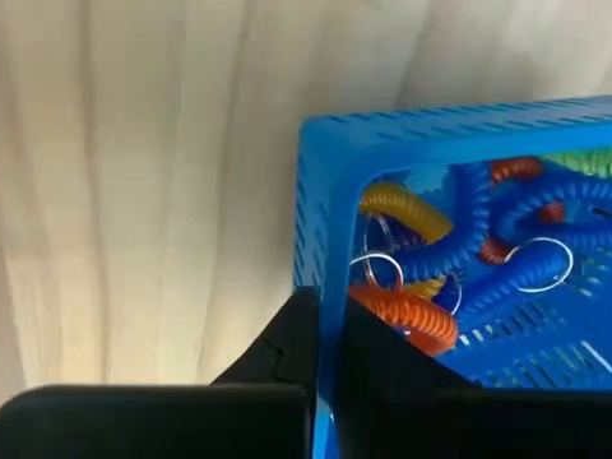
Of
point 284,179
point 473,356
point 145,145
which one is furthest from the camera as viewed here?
point 473,356

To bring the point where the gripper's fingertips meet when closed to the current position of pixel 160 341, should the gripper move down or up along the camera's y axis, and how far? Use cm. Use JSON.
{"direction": "down", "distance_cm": 2.4}

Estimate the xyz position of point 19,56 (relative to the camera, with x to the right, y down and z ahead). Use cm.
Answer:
(-6.6, -4.0, 9.2)

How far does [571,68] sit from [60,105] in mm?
178

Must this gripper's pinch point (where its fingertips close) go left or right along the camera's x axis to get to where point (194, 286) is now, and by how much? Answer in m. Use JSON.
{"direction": "left", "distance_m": 0.046}

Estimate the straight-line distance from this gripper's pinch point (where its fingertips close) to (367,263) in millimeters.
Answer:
28

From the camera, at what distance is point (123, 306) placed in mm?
142

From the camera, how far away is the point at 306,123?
113 mm

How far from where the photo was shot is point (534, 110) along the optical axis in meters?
0.110

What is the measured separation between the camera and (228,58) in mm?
111

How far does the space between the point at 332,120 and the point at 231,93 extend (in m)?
0.030

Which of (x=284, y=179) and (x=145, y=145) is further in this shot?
(x=284, y=179)

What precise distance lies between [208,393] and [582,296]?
0.193 meters

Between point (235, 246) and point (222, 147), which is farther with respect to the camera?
point (235, 246)

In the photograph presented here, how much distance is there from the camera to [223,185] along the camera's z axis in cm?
13.1

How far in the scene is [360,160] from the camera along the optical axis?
7.1 cm

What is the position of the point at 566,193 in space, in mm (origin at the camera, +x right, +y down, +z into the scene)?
(89, -12, 145)

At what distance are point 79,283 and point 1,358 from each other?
4.0cm

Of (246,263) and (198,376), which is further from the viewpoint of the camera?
(198,376)

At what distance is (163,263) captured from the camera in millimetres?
139

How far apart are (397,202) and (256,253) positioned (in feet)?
0.178

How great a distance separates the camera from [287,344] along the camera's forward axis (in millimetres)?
71

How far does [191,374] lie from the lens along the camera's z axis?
0.176m

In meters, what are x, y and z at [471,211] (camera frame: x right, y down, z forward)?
(0.053, -0.006, 0.135)

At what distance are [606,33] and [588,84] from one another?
0.019 meters

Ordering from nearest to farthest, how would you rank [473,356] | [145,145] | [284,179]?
[145,145], [284,179], [473,356]

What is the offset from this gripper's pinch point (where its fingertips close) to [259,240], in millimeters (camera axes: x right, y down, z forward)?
(-22, -15, 40)
